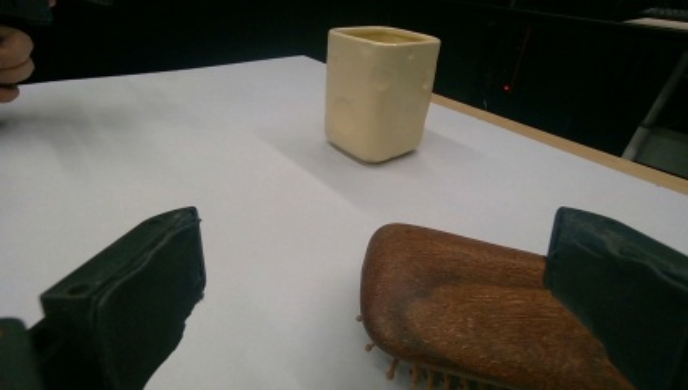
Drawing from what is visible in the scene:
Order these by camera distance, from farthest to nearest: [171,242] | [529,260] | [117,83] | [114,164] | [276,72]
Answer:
[276,72] > [117,83] > [114,164] > [529,260] > [171,242]

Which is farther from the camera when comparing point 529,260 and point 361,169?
point 361,169

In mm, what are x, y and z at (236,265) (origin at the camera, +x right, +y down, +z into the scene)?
(-66, 44, 217)

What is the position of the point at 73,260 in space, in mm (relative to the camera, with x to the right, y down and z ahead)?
(-163, 40, 212)

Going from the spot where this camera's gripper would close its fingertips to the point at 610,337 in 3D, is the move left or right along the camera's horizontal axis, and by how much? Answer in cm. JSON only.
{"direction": "right", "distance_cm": 4.4}

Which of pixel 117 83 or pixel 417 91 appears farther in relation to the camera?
pixel 117 83

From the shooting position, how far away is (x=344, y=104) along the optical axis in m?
0.322

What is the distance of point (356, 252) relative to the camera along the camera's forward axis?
9.23 inches

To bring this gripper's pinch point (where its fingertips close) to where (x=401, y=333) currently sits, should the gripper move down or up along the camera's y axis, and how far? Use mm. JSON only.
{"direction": "down", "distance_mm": 51}

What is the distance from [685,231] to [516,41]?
1.864 m

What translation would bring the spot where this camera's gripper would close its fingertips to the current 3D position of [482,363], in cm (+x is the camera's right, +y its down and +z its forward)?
(4.6, 5.9, 2.5)

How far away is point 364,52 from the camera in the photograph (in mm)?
285

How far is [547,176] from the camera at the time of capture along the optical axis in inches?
13.44

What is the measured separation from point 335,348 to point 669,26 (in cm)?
121.1

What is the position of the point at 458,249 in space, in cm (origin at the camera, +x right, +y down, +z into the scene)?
(5.6, 2.6, 17.0)

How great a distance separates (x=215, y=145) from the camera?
13.89 inches

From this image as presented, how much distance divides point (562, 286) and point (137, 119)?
0.435 metres

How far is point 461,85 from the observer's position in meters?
1.689

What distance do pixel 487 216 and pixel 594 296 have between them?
8.45 inches

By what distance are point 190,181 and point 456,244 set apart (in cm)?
22.3

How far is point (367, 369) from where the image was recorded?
0.542ft

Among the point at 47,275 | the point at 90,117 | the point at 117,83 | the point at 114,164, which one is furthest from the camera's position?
the point at 117,83

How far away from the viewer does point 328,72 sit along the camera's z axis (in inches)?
12.83

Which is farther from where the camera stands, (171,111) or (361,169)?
(171,111)

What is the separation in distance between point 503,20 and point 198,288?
1.283 metres

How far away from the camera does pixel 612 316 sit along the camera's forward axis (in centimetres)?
6.8

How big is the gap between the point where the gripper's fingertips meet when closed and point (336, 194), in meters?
0.181
